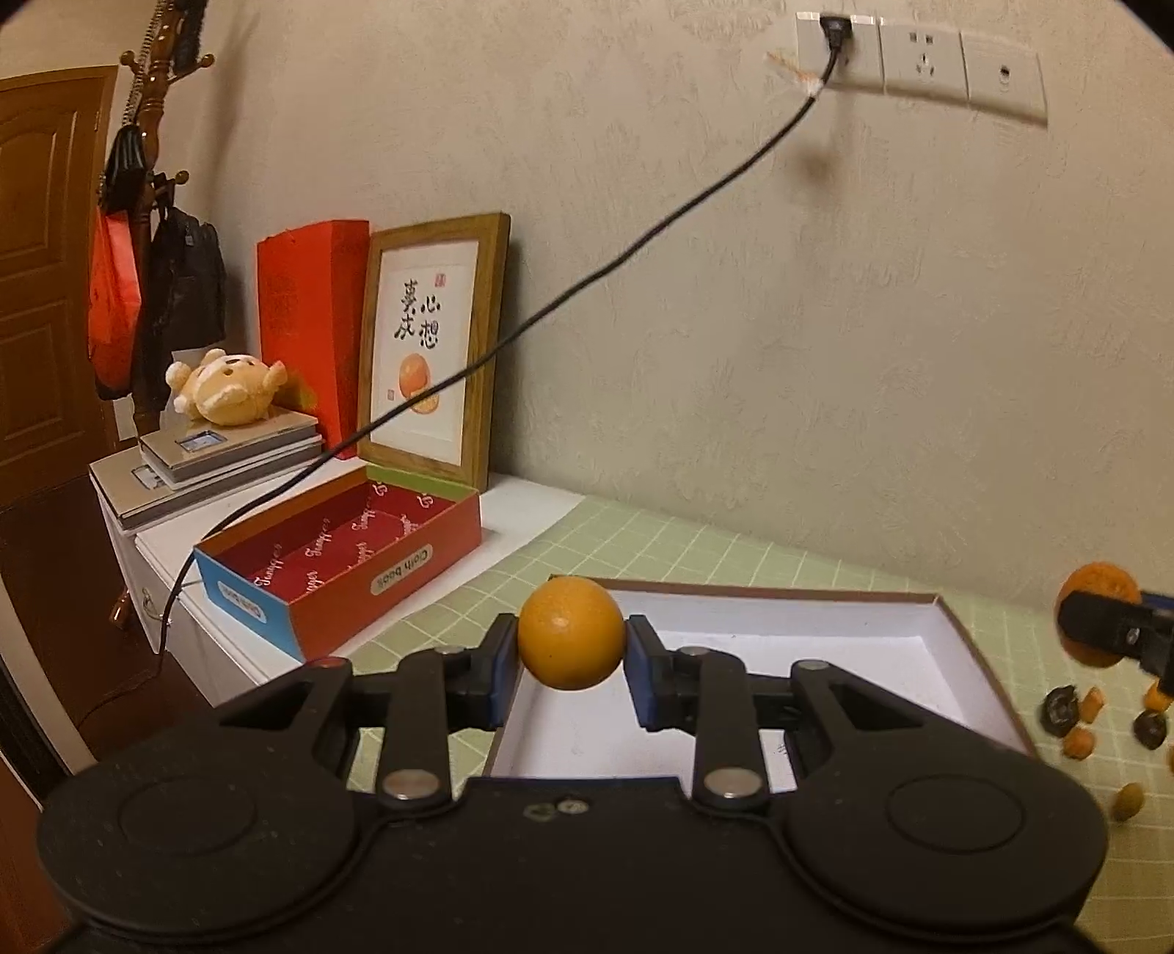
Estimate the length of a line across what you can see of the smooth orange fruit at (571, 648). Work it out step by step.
Physical size ≈ 3.0 cm
Opposite edges: (571, 577), (571, 689)
Apparent size = 689 - 577 = 112 px
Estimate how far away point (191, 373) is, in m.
0.718
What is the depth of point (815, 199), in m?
0.425
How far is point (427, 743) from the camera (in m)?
0.069
